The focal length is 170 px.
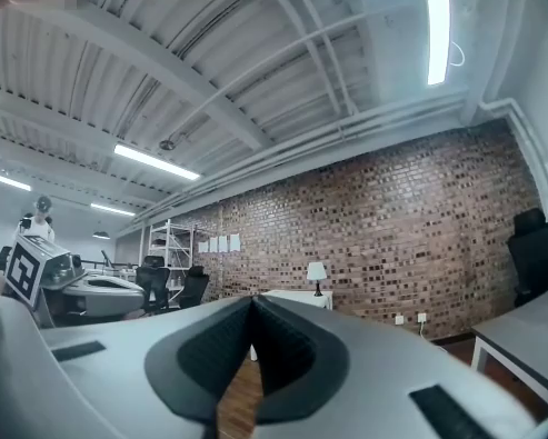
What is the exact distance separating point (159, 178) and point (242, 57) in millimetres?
2936

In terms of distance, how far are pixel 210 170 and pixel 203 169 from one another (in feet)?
0.432

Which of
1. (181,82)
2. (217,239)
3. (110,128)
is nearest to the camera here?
(181,82)

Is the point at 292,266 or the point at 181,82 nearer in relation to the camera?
the point at 181,82

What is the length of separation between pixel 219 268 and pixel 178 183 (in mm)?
2133

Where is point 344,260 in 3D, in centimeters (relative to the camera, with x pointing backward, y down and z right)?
(-186.7, 47.5, 80.8)

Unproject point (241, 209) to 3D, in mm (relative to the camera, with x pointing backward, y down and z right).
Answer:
(-2747, -165, -537)

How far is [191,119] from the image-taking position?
5.692 ft

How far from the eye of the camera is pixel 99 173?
235.3 cm

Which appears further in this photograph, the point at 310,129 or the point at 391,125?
the point at 310,129

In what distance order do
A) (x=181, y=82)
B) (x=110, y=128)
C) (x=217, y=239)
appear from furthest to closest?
(x=217, y=239), (x=110, y=128), (x=181, y=82)

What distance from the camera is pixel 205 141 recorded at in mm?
2191

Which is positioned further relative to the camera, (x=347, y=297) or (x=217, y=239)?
(x=217, y=239)

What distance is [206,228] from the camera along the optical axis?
311.7 cm

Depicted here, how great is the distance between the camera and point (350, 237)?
73.73 inches

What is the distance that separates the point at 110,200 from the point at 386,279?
20.780ft

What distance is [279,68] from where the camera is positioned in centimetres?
128.1

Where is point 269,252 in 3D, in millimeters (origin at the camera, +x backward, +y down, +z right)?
(-2355, 473, -59)

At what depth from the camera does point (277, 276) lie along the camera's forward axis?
2.234 meters

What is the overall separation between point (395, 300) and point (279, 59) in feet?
8.715

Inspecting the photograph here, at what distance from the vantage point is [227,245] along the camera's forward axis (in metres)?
2.767

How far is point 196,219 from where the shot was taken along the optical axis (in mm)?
3335

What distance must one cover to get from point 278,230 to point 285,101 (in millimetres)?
1660
